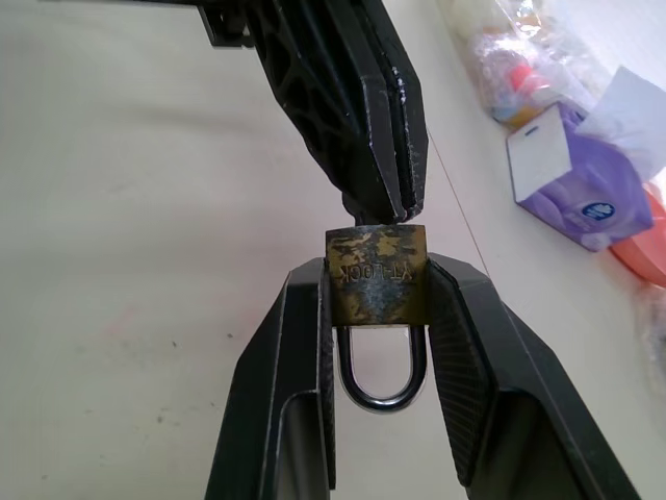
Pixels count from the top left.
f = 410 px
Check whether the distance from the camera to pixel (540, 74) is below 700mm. Yes.
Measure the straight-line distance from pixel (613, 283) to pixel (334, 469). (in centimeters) 42.6cm.
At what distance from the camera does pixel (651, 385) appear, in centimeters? 35.7cm.
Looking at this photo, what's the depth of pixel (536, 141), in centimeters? 36.7cm.
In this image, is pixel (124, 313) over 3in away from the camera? Yes.
